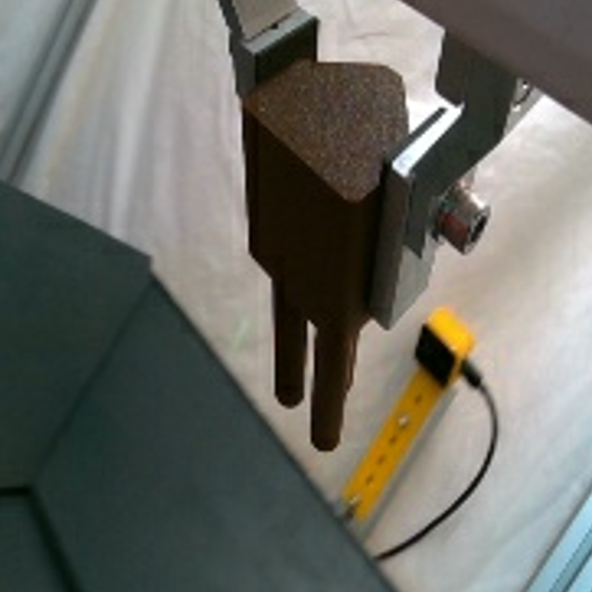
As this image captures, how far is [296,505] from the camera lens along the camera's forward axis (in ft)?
1.535

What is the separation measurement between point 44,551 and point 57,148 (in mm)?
583

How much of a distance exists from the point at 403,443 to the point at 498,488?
0.098 m

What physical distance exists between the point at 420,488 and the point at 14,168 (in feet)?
2.602

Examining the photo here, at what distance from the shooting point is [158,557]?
0.429 m

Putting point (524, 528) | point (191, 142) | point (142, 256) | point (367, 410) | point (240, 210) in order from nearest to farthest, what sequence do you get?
point (524, 528) → point (367, 410) → point (142, 256) → point (240, 210) → point (191, 142)

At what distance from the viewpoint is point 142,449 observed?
486mm

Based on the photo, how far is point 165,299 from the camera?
59.9 cm

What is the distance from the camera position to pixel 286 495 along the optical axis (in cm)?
47.2

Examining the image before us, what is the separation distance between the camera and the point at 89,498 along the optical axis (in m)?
0.454

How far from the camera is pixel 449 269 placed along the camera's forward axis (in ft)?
1.808

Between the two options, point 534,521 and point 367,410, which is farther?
point 367,410

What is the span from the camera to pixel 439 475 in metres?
0.528

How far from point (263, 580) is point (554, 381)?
1.014 feet

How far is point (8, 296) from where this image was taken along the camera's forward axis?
456mm

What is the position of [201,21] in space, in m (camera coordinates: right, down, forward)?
(-0.139, -0.302, 0.769)

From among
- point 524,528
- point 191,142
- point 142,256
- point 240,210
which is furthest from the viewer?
point 191,142

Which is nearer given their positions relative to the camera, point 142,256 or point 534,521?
point 534,521

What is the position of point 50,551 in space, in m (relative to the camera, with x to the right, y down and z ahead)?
(-0.211, 0.165, 0.431)

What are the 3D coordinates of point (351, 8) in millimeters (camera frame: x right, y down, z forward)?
(76, -292, 709)

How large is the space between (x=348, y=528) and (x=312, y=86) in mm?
392

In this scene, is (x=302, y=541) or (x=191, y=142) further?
(x=191, y=142)

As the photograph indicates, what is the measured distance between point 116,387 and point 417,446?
0.316 metres
